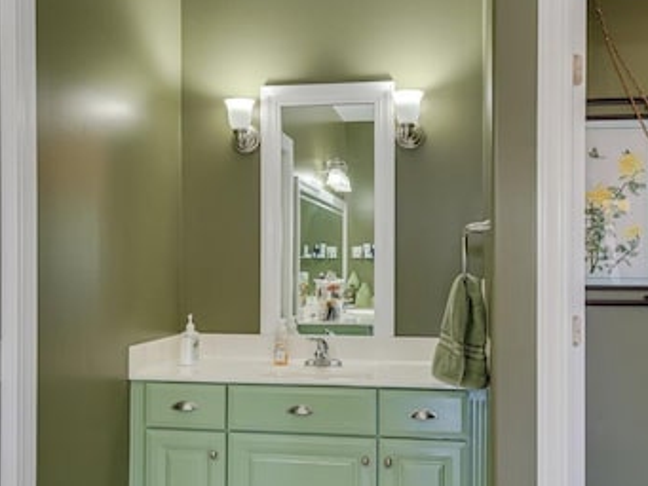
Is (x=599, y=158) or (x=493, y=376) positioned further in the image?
(x=599, y=158)

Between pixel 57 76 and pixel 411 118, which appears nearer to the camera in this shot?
pixel 57 76

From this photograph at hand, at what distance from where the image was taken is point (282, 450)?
2461 mm

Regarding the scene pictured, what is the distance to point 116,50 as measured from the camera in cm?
251

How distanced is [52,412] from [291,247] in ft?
4.32

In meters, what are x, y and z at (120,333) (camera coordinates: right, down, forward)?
(-0.76, 0.34, 2.49)

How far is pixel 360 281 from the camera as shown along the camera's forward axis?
297 centimetres

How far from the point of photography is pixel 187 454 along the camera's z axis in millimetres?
2518

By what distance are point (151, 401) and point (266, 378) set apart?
1.51 ft

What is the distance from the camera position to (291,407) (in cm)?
247

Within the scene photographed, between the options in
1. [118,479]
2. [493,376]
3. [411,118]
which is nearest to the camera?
[493,376]

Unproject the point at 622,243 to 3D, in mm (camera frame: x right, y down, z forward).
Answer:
(1255, 5, 2801)

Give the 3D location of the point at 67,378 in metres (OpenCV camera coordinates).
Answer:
(-0.82, 0.44, 2.14)

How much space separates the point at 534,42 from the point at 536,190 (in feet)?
1.33

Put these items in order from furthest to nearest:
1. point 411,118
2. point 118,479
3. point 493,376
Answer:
point 411,118, point 118,479, point 493,376

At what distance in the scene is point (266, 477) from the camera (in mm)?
2462

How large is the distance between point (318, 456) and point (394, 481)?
29cm

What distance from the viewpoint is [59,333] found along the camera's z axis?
210 centimetres

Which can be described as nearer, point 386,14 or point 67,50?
point 67,50

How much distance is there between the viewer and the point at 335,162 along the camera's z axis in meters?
3.03

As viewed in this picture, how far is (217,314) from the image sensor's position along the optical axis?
10.1 feet

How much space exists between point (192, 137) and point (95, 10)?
85 centimetres

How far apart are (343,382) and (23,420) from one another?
1.08 metres
